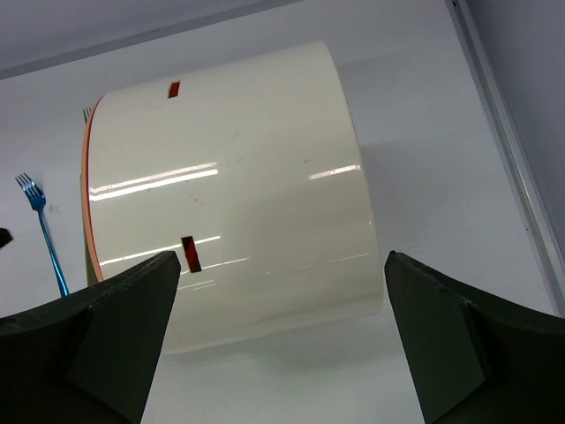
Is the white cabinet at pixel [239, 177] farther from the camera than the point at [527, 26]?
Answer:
No.
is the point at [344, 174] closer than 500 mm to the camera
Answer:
Yes.
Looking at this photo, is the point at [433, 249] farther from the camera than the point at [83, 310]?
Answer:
Yes.
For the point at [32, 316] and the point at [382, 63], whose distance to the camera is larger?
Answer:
The point at [382, 63].
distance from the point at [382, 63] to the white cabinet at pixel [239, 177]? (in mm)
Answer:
374 mm.
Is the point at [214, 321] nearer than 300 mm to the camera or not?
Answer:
Yes.
